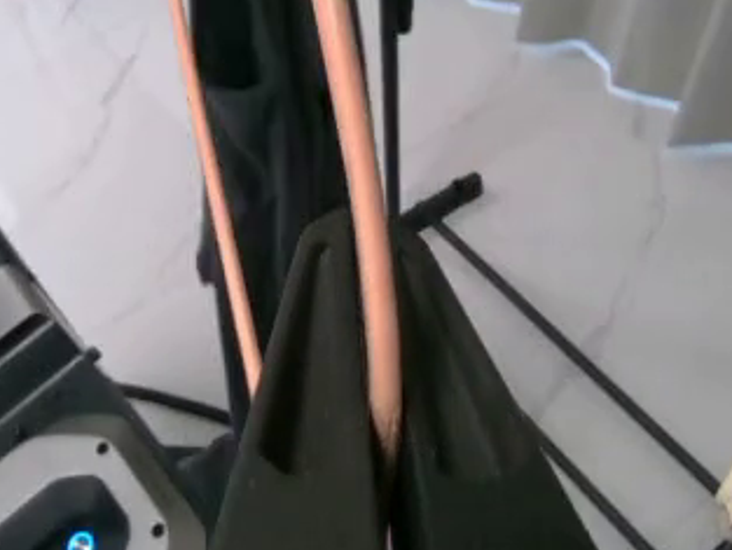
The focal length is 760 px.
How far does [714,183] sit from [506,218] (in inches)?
15.15

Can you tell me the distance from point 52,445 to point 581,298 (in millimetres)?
1034

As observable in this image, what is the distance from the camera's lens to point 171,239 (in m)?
1.382

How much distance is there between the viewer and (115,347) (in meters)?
1.254

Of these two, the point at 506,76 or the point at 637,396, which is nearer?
the point at 637,396

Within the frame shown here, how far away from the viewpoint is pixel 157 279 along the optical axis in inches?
52.36

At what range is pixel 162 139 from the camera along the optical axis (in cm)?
153.7

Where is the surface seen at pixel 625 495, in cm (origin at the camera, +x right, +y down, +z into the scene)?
(36.1, 30.9, 110.3)

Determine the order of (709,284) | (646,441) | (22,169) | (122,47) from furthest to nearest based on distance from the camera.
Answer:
(122,47) > (22,169) > (709,284) > (646,441)

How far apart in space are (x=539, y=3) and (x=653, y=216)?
525 mm

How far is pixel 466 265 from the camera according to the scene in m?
1.337

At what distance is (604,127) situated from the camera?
152.5 centimetres

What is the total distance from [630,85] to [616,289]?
48.6 centimetres

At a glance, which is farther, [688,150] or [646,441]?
[688,150]

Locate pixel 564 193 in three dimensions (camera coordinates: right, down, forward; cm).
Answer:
(36.3, -15.3, 143.5)

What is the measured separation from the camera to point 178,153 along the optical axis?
59.58 inches

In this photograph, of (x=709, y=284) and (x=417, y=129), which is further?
(x=417, y=129)

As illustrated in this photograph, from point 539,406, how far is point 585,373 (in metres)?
0.093

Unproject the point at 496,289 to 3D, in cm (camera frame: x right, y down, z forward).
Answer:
(21.8, 2.3, 131.0)

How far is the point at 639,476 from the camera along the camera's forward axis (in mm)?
1119

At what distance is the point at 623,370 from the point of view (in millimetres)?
1223

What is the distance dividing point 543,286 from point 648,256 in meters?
0.195

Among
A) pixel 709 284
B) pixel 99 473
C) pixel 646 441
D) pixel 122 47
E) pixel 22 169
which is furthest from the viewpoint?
pixel 122 47
